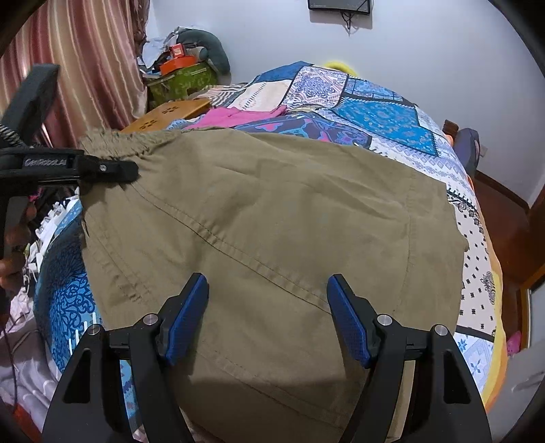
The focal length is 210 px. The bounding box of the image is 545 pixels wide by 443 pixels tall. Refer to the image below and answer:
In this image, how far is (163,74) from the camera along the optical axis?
3.684 feet

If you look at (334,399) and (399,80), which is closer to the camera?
(334,399)

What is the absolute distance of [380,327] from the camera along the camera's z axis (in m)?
0.064

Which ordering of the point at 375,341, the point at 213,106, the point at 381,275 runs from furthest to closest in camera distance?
the point at 213,106
the point at 381,275
the point at 375,341

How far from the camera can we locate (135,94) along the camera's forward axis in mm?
1234

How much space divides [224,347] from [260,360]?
0.062 feet

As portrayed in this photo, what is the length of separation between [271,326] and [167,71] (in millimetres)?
1721

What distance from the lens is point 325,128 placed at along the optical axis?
0.971 feet

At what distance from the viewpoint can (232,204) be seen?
0.146 meters

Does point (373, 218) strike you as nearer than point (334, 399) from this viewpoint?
No

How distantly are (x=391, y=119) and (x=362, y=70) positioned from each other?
1.086 meters

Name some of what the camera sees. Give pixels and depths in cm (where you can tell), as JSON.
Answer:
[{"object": "patchwork bedspread", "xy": [375, 112], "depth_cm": 40.3}, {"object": "striped curtain", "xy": [85, 68]}, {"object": "green box", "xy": [181, 80], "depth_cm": 117.9}, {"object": "pink garment", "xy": [235, 116], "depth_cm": 52.3}, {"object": "wooden board", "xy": [170, 114], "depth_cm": 70.8}]

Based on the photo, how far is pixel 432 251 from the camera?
13.4cm

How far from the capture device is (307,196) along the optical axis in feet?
0.497

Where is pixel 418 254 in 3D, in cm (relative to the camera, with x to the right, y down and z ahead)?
(11.8, 2.1, 13.2)

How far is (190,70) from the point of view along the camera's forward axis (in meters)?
1.200

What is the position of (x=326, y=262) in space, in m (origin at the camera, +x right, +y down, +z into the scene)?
(0.037, 0.022, 0.124)

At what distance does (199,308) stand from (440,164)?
0.419m
